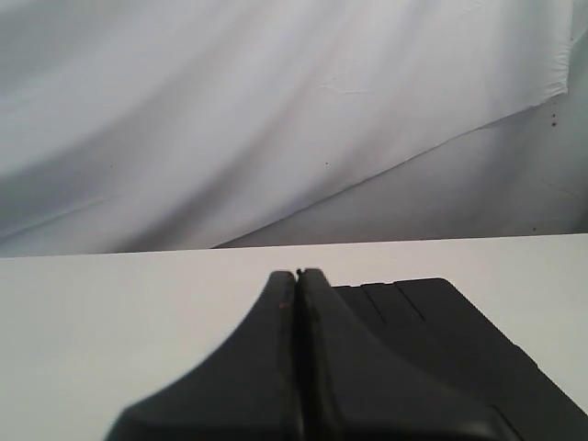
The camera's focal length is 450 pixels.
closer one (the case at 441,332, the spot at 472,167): The case at 441,332.
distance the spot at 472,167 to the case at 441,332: 27 in.
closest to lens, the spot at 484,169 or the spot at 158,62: The spot at 158,62.
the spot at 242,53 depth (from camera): 33 in.
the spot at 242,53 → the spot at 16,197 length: 19 in.
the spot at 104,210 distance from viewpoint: 35 in.
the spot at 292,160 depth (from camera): 37 in.
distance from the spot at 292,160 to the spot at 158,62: 12 in.
